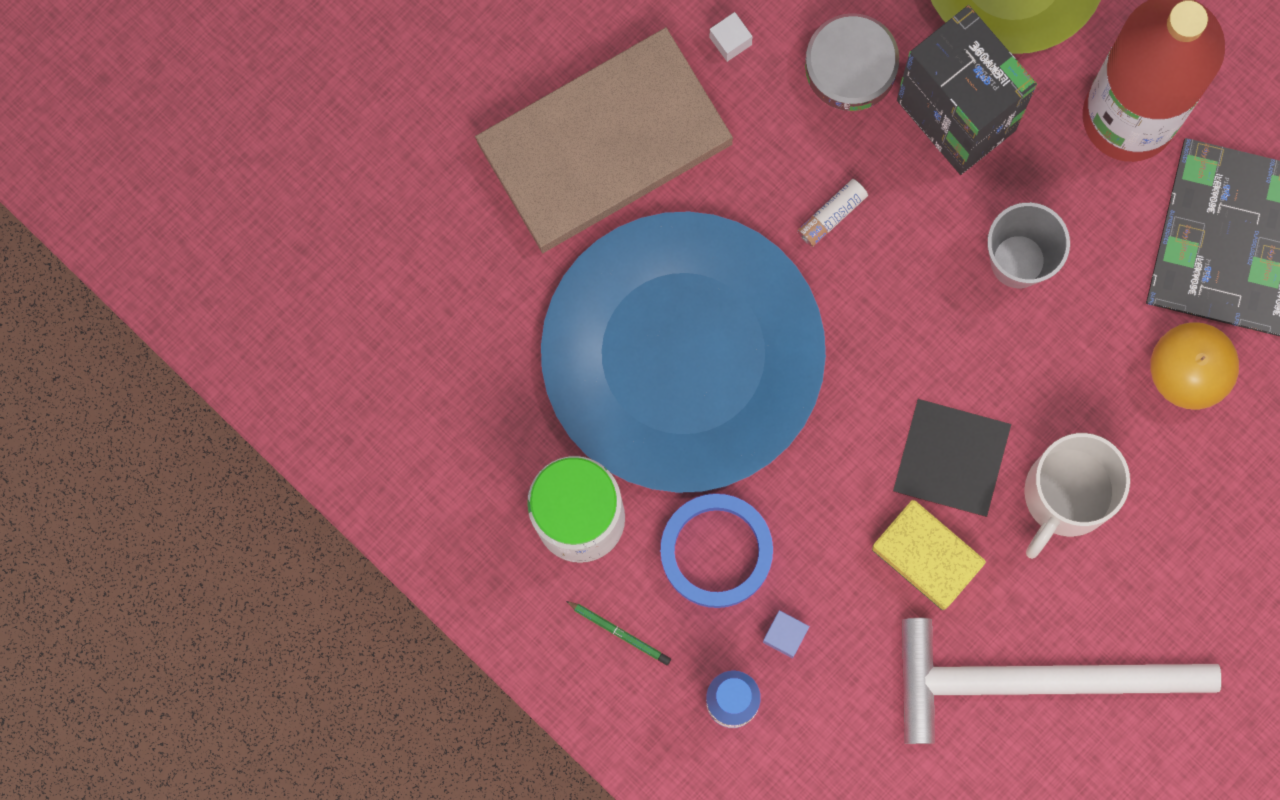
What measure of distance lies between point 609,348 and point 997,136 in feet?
1.309

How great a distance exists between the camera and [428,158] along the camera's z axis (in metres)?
2.564

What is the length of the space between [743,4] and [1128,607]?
657 millimetres

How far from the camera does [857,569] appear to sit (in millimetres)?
2499

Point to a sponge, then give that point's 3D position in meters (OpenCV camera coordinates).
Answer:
[928, 555], at (0.256, 0.138, 2.465)

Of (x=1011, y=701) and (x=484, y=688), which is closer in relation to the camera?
(x=1011, y=701)

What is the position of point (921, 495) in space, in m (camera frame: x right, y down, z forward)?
(0.254, 0.086, 2.505)

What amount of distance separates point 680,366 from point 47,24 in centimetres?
67.4

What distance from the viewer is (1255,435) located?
2509 mm

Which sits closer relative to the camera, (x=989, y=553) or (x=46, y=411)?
(x=989, y=553)

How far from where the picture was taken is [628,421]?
99.11 inches

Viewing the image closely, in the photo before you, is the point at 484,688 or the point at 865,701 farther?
the point at 484,688

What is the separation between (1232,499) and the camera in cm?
250.1

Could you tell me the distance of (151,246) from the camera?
2.558m

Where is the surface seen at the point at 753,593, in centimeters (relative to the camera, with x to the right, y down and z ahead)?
(10.2, 17.3, 248.7)

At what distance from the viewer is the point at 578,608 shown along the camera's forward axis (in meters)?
2.491

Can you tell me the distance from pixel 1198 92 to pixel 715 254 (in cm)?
46.6

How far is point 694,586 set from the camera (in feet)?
8.122
